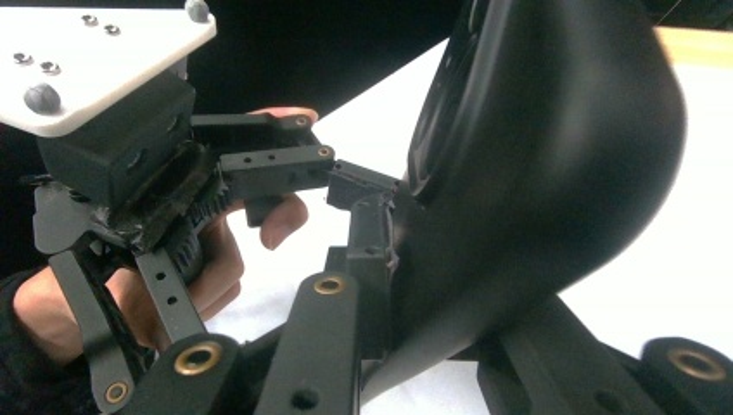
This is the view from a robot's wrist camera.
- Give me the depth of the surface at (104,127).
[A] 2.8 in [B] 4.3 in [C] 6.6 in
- [B]
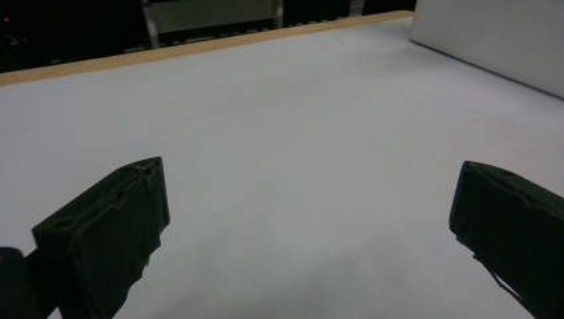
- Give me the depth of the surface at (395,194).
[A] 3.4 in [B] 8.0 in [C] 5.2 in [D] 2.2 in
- [B]
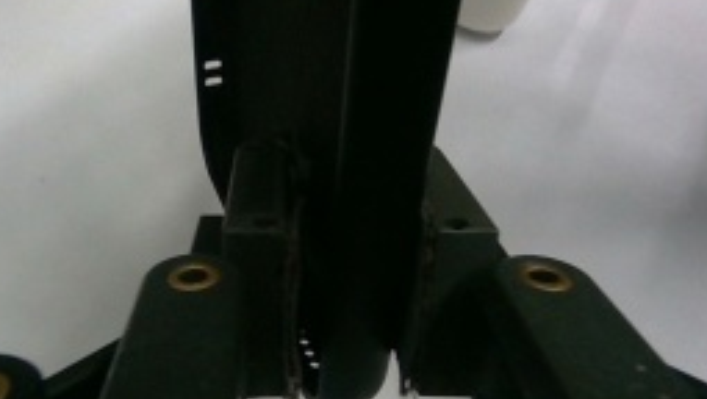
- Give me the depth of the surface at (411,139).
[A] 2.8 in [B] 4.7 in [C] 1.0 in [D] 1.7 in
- [A]
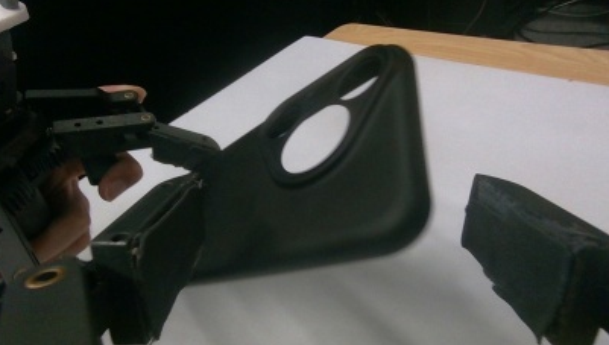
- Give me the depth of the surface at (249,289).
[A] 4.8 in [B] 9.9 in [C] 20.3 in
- [B]
